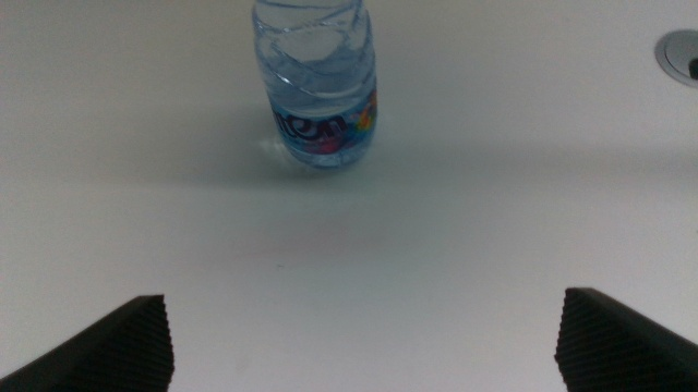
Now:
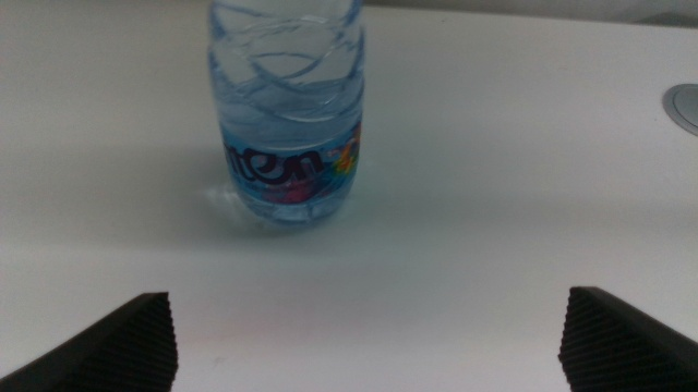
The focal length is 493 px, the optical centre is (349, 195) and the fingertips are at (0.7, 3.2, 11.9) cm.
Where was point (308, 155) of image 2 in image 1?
[334, 119]
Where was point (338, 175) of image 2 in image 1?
[360, 132]
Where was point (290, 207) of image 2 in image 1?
[324, 156]
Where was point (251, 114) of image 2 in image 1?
[290, 91]
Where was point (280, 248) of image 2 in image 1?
[319, 187]
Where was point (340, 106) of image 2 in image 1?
[356, 81]
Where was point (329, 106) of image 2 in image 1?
[348, 82]
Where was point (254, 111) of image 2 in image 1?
[292, 88]
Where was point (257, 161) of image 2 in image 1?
[297, 124]
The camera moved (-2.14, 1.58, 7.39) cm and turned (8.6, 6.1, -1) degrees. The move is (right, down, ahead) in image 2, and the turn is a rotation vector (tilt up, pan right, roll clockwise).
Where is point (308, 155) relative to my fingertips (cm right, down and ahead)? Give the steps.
In image 1: (334, 119)
Lens distortion: small
With the camera's turn undone = (334, 119) rotated by (-8.6, -6.1, 1) degrees = (282, 193)
Disparity in y = 193 - 155 = 38 px
Pixels from centre = 193 - 195 = -2 px
Depth = (focal length * move down - pixels from centre * move ahead) / disparity = (493 * 1.58 - (-2) * 7.39) / 38 = (778.94 - (-14.78)) / 38 = 793.72 / 38 = 20.9 cm
Right of the camera = (x - centre x) * depth / focal length = (308 - 349) * 20.9 / 493 = -1.7 cm
Down from the camera = (y - centre y) * depth / focal length = (155 - 195) * 20.9 / 493 = -1.7 cm
Offset = (right, down, depth) - fingertips = (-1.7, -1.7, 20.9) - (0.7, 3.2, 11.9) = (-2.4, -4.9, 9.0) cm
Between the fingers? no
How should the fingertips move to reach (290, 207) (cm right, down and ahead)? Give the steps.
In image 1: (324, 156)
Lens distortion: small
With the camera's turn undone = (324, 156) rotated by (-8.6, -6.1, 1) degrees = (271, 229)
Disparity in y = 229 - 207 = 22 px
Pixels from centre = 229 - 195 = 34 px
Depth = (focal length * move down - pixels from centre * move ahead) / disparity = (493 * 1.58 - 34 * 7.39) / 22 = (778.94 - 251.26) / 22 = 527.68 / 22 = 24.0 cm
Right of the camera = (x - centre x) * depth / focal length = (290 - 349) * 24.0 / 493 = -2.9 cm
Down from the camera = (y - centre y) * depth / focal length = (207 - 195) * 24.0 / 493 = 0.6 cm
Offset = (right, down, depth) - fingertips = (-2.9, 0.6, 24.0) - (0.7, 3.2, 11.9) = (-3.6, -2.6, 12.1) cm
Between the fingers? no
